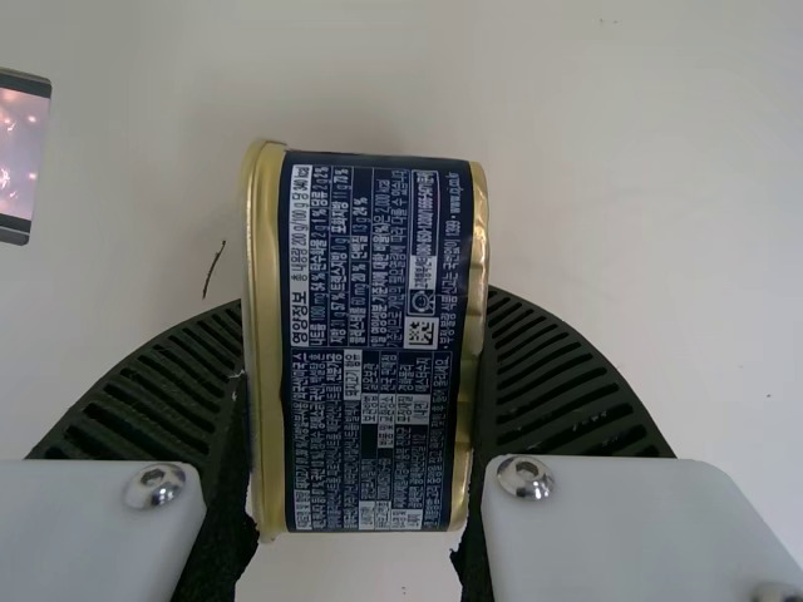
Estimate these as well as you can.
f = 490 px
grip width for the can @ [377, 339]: 5 cm.
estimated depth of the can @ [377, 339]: 10 cm.
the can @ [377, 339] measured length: 8 cm.
